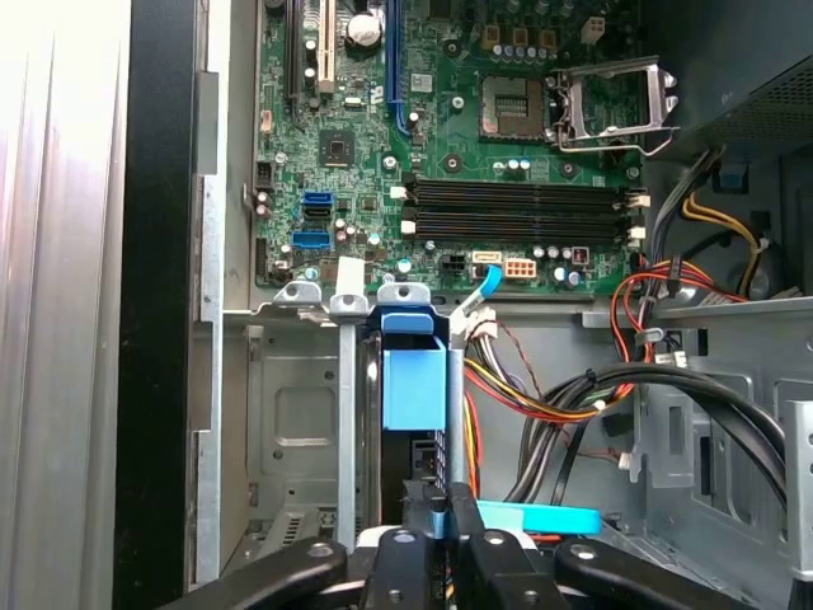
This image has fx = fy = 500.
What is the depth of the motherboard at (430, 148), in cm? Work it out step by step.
True span: about 23.9 cm
Endpoints: (257, 148), (637, 148)
Span in the image = 637 - 257 = 380 px
Distance = focal length * true span / span in the image = 500 * 23.9 / 380 = 31.4 cm
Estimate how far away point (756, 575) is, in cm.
23.3
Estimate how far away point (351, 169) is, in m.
0.32
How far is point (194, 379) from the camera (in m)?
0.15
